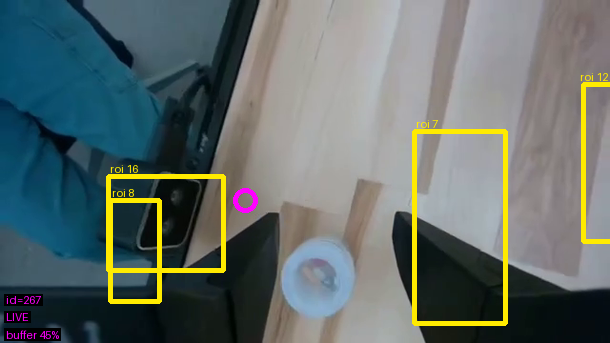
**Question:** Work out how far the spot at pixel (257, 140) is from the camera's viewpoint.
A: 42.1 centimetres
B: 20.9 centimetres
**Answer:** B: 20.9 centimetres

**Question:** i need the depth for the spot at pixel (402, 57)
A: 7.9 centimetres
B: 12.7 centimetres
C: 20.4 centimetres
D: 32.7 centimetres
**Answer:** C: 20.4 centimetres

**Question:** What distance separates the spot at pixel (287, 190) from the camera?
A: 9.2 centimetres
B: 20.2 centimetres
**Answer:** B: 20.2 centimetres

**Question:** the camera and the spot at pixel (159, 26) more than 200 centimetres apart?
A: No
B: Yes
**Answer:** A: No

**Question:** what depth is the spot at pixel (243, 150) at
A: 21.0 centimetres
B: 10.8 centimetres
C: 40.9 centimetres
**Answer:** A: 21.0 centimetres

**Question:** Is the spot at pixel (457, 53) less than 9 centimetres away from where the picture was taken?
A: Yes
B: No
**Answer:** B: No

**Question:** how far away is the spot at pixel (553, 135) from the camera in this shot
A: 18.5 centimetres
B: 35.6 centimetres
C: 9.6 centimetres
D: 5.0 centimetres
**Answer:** A: 18.5 centimetres

